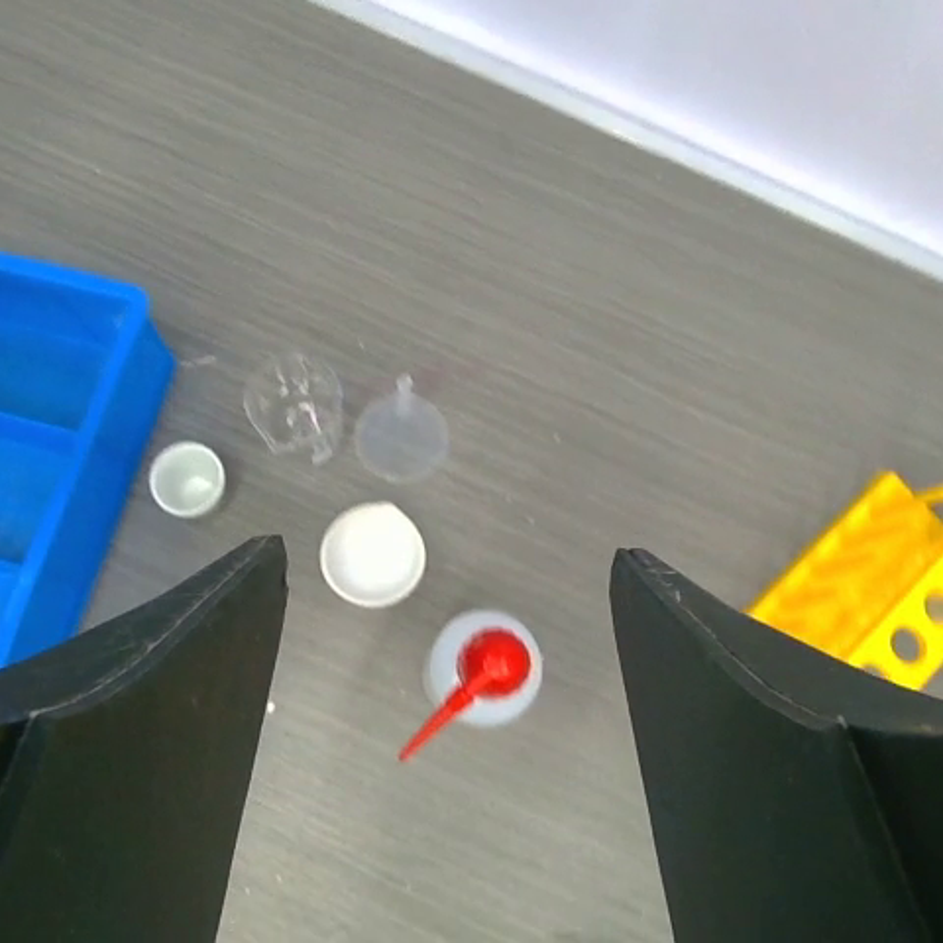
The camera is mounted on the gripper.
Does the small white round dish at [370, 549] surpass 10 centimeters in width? No
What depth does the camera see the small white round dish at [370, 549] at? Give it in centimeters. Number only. 49.5
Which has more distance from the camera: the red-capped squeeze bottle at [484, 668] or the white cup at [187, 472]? white cup
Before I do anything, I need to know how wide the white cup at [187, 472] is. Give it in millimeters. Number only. 45
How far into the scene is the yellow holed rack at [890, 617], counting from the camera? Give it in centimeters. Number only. 43.8
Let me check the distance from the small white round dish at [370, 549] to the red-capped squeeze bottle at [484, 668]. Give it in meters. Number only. 0.165
